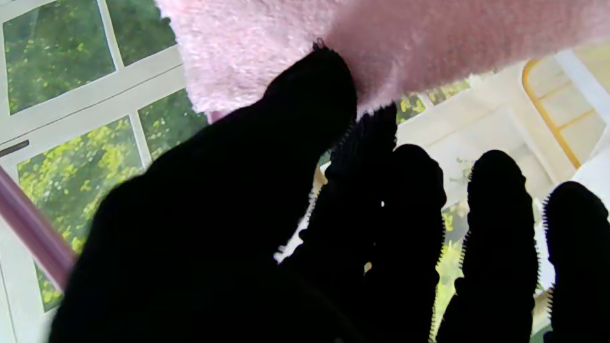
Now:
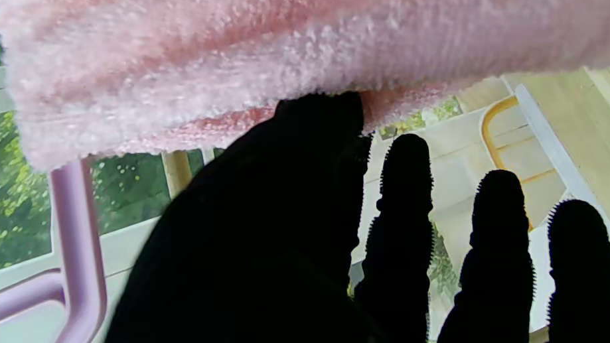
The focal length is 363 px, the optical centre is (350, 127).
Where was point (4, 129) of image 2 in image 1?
[92, 148]
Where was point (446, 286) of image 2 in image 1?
hidden
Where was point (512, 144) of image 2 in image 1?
[552, 92]
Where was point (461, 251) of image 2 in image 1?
hidden
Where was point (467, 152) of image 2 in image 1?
[512, 105]
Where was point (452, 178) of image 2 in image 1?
[501, 130]
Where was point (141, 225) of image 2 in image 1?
hidden
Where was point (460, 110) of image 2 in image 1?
[499, 67]
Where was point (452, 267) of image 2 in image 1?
hidden
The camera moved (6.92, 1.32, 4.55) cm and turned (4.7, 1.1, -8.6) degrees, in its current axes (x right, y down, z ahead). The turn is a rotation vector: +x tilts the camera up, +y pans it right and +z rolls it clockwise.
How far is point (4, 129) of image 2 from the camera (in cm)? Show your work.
In image 1: (92, 148)
Lens distortion: small
Corrected for the turn = (92, 148) rotated by (-4.7, -1.1, 8.6) degrees = (78, 138)
Parallax in x = 78 - 4 = 74 px
Pixels from centre = 78 - 350 = -272 px
Depth = (focal length × move right - pixels from centre × move ahead) / parallax = (363 × 6.92 - (-272) × 4.55) / 74 = (2511.96 - (-1237.6)) / 74 = 3749.56 / 74 = 50.7 cm
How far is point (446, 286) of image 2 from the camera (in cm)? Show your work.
In image 1: hidden, so can't triangulate
Estimated depth ≈ 45.6 cm
